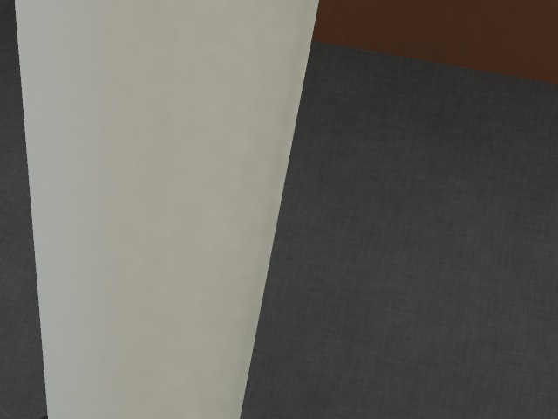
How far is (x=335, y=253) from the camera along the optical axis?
810 millimetres

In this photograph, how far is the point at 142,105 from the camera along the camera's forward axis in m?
0.272

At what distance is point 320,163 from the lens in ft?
2.811

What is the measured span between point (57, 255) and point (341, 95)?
0.582m

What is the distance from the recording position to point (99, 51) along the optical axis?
260 mm

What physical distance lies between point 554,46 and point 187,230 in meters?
0.613

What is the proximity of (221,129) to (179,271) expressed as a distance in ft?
0.197

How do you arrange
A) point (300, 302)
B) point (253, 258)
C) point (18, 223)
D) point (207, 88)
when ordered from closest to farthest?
point (207, 88) → point (253, 258) → point (300, 302) → point (18, 223)

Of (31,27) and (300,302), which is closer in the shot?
(31,27)

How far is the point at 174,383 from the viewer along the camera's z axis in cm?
37.6

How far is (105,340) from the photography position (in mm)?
355

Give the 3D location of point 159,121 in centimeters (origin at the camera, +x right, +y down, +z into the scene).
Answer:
(-3.1, -2.3, 27.5)

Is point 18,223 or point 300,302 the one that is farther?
point 18,223

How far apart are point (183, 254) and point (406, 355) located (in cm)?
46.5

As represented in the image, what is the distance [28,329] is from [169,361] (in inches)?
17.69

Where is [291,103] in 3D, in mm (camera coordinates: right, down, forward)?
(4, -30, 306)

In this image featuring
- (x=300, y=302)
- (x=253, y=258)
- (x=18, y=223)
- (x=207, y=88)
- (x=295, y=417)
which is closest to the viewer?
(x=207, y=88)

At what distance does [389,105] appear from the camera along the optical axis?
88.6 centimetres

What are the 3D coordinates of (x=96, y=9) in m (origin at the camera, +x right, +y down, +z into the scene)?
(-0.043, -0.047, 0.251)

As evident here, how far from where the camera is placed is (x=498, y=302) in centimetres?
78.1

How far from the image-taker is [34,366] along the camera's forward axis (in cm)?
77.0

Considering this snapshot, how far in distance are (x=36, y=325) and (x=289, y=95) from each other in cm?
53.7

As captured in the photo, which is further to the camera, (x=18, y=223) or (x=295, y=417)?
(x=18, y=223)
